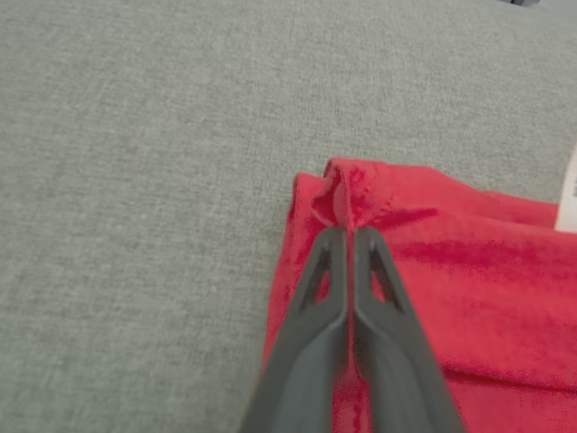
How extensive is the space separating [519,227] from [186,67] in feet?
0.447

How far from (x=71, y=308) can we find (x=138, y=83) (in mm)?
90

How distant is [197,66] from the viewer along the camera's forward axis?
190mm

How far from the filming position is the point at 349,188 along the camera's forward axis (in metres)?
0.141

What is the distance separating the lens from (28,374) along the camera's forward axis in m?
0.117

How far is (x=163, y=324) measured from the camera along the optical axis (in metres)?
0.125

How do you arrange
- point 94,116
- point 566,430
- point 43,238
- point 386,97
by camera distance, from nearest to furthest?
1. point 566,430
2. point 43,238
3. point 94,116
4. point 386,97

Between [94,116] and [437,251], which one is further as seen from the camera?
[94,116]

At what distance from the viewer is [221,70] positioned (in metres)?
0.190

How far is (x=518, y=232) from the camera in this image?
0.134 meters

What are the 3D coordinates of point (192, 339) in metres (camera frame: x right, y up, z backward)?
(-0.024, -0.031, -0.123)

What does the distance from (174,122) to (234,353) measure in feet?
0.280

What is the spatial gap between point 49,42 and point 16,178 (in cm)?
7.1

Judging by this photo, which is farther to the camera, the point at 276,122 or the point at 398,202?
the point at 276,122

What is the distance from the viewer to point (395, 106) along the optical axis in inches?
7.30

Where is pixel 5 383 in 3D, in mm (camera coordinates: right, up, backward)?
(-64, -38, -115)

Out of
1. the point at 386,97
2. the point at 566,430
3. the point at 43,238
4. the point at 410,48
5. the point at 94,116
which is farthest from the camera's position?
the point at 410,48

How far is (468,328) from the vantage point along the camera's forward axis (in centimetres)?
12.0

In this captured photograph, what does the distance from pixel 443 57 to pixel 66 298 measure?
0.603ft

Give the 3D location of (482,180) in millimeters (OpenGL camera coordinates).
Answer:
(71, 13, -162)

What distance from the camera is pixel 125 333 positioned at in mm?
123

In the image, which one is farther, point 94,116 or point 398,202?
point 94,116

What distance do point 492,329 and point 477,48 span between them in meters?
0.162
